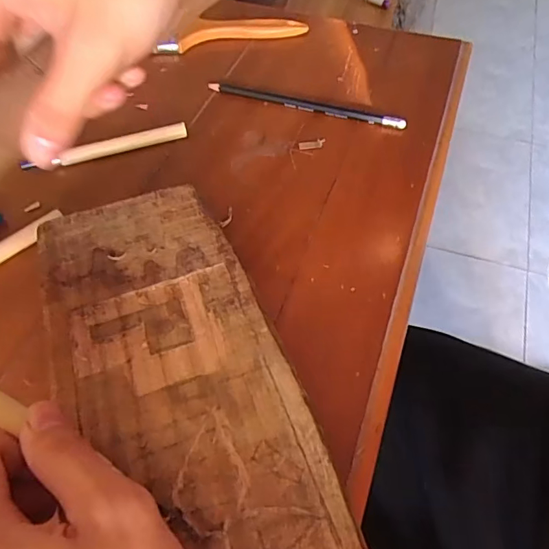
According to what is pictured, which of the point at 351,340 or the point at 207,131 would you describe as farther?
the point at 207,131

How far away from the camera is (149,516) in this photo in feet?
0.503

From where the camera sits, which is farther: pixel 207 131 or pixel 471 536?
pixel 207 131

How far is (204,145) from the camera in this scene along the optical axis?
1.285 feet

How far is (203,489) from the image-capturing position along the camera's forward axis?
0.199 metres

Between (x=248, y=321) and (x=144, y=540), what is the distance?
4.66 inches

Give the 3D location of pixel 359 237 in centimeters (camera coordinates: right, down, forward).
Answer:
(6.0, -2.6, 33.1)

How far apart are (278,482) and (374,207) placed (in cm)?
21.5

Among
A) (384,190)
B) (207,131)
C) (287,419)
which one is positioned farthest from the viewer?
(207,131)

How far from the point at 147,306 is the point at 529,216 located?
1.276 meters

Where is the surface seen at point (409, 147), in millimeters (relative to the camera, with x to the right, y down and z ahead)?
(110, -103, 384)

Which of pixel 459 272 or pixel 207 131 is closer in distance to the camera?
pixel 207 131

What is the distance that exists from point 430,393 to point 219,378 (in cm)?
19.1

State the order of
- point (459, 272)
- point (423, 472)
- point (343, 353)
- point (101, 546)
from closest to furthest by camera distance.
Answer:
point (101, 546)
point (343, 353)
point (423, 472)
point (459, 272)

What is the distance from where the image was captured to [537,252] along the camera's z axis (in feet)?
3.931

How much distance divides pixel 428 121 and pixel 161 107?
0.768 ft

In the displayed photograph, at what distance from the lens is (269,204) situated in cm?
35.2

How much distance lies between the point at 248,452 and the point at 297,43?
1.382 feet

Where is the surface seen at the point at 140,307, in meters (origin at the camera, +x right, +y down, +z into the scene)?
(-0.073, 0.018, 0.255)

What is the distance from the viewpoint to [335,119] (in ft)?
1.328

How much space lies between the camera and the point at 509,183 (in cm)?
134.4

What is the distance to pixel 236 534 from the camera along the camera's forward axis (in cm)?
19.0

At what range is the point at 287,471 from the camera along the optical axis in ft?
0.665
